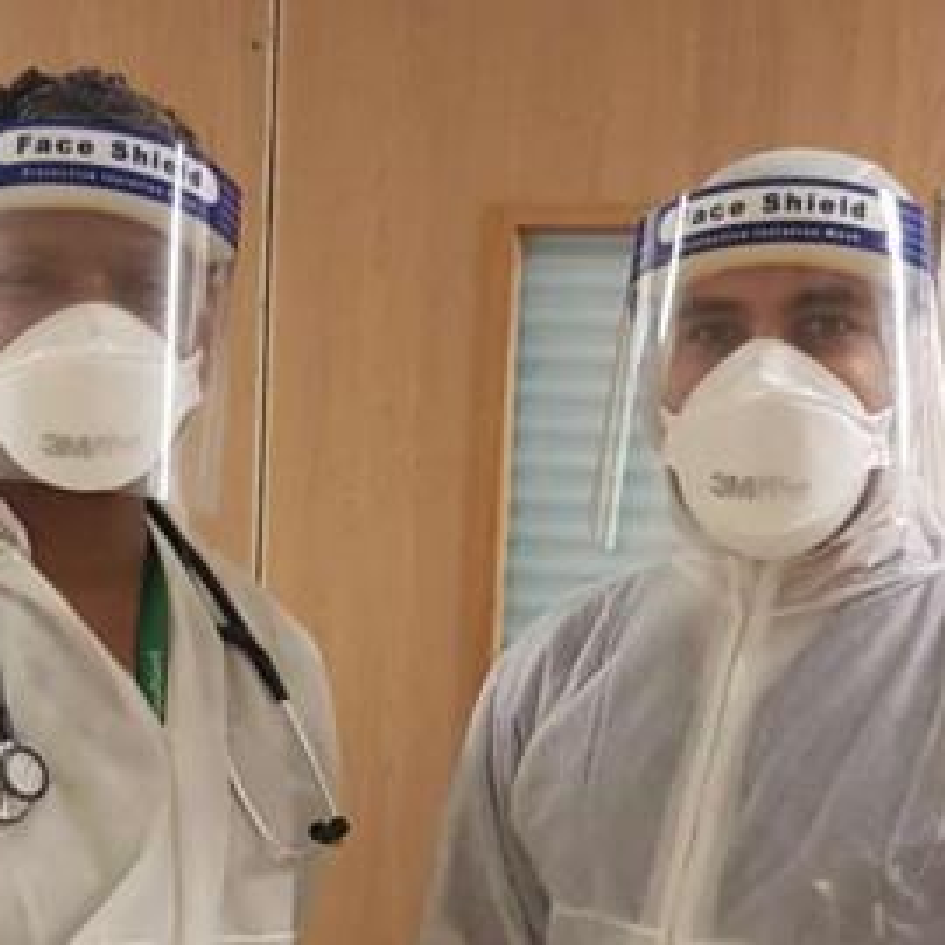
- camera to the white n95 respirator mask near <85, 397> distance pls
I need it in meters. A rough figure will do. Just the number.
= 1.2
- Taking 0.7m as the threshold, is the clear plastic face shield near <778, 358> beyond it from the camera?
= yes
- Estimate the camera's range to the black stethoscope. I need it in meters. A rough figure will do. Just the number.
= 1.2
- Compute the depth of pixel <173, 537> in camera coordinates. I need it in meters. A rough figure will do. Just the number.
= 1.4
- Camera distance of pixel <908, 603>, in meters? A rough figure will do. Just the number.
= 1.3
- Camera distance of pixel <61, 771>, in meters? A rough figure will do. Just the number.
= 1.2
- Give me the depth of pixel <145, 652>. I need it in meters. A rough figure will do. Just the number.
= 1.3
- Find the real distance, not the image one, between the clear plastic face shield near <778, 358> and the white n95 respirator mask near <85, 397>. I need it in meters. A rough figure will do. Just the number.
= 0.4
